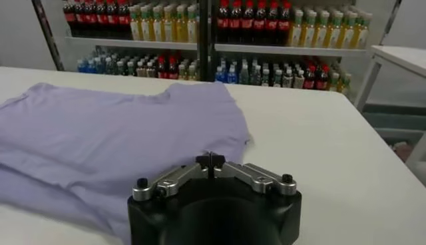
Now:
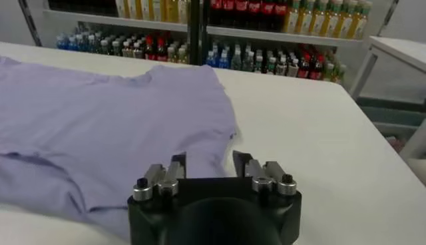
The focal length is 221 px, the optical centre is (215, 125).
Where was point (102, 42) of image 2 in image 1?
[118, 63]
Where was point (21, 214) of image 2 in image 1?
[79, 209]
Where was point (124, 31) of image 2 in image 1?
[137, 52]
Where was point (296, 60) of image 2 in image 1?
[302, 72]
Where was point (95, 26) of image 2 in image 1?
[111, 49]
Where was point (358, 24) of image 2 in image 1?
[360, 35]
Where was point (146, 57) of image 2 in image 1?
[159, 75]
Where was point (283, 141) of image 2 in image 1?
[291, 146]
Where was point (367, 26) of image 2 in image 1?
[369, 36]
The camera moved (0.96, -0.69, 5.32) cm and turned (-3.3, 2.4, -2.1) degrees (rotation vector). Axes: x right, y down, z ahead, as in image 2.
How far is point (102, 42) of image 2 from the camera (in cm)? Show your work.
In image 1: (118, 63)
Lens distortion: small
Corrected for the turn = (118, 63) rotated by (3.3, -2.4, 2.1) degrees = (107, 44)
Disparity in x = 107 - 102 = 5 px, too small to triangulate
Estimated depth: about 138.2 cm
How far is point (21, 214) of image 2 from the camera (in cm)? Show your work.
In image 1: (79, 209)
Lens distortion: small
Corrected for the turn = (79, 209) rotated by (3.3, -2.4, 2.1) degrees = (66, 192)
Disparity in x = 66 - 21 = 45 px
Pixels from centre = 66 - 215 = -149 px
Depth = (focal length * move right - pixels from centre * move ahead) / disparity = (221 * 0.96 - (-149) * 5.32) / 45 = (212.16 - (-792.68)) / 45 = 1004.84 / 45 = 22.3 cm
